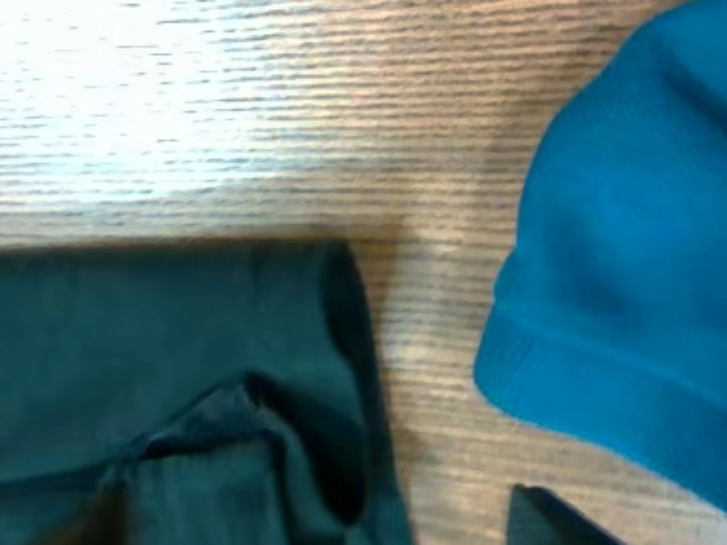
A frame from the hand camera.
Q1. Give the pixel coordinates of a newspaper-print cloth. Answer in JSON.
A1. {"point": null}

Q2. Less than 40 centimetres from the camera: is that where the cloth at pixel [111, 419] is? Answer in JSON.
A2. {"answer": true}

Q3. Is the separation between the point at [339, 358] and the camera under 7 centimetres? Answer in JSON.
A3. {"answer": false}

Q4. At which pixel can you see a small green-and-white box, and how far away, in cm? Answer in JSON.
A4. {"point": null, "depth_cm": null}

